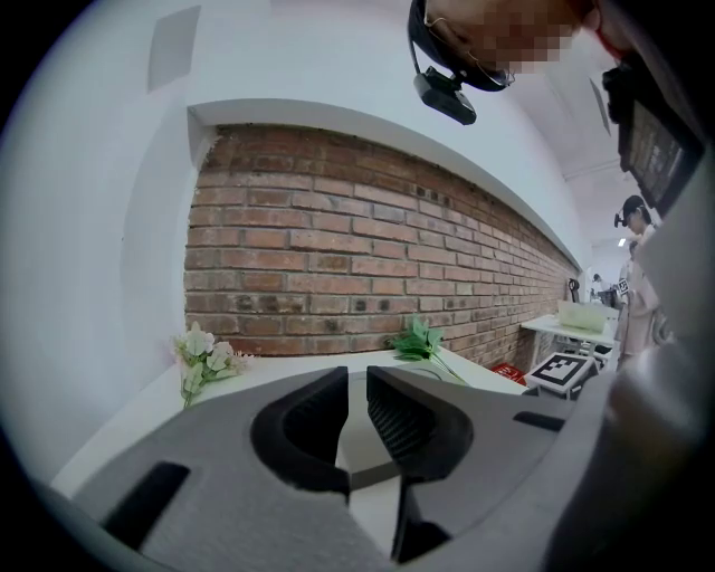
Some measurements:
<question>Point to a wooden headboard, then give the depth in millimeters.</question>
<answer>no wooden headboard visible</answer>
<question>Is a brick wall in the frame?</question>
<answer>yes</answer>
